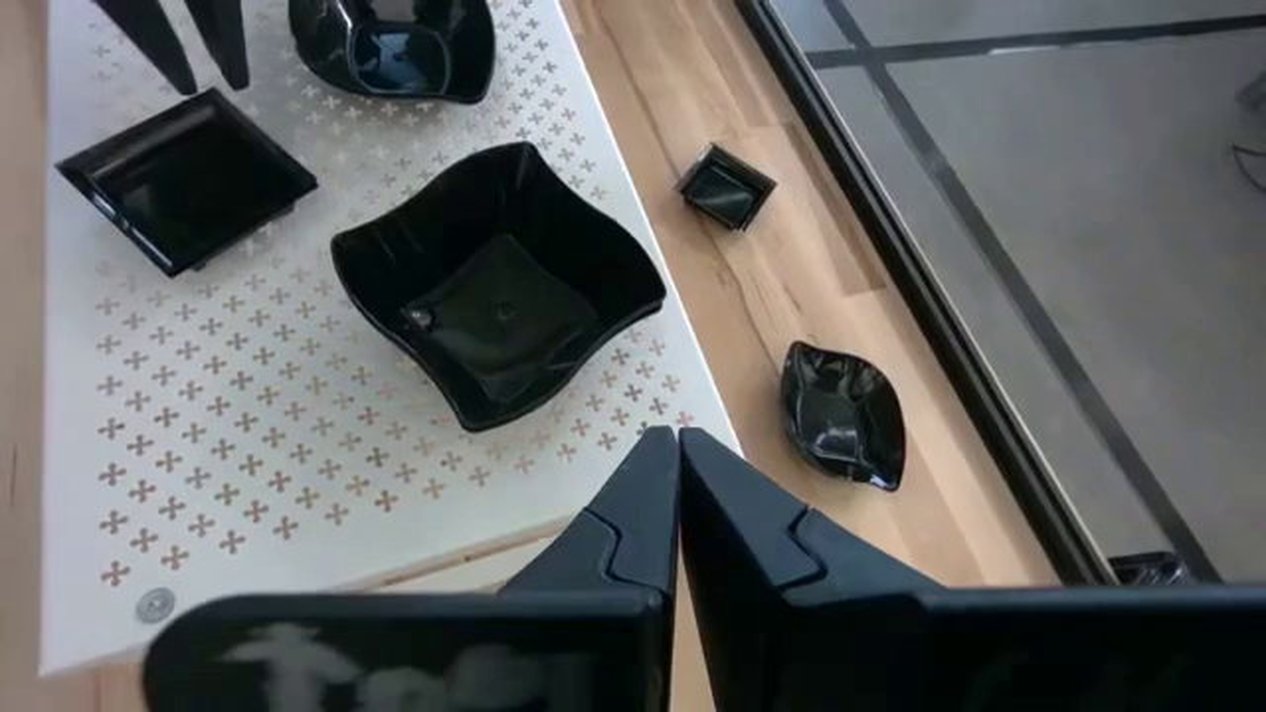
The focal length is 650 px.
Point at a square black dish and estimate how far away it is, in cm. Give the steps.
Position in the image: (190, 178)
Endpoints: (114, 222), (263, 131)
Span in pixels = √((263 - 114)² + (222 - 131)²) = 175 px
Physical span ≈ 6.2 cm
Depth = focal length · physical span / span in pixels = 650 · 6.2 / 175 = 23.0 cm
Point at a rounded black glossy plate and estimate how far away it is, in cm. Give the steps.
Position in the image: (388, 48)
Endpoints: (297, 51), (493, 51)
Span in pixels = 493 - 297 = 196 px
Physical span ≈ 7.9 cm
Depth = focal length · physical span / span in pixels = 650 · 7.9 / 196 = 26.2 cm
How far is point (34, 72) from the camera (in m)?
0.44
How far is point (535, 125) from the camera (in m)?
0.30
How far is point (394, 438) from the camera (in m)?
0.23
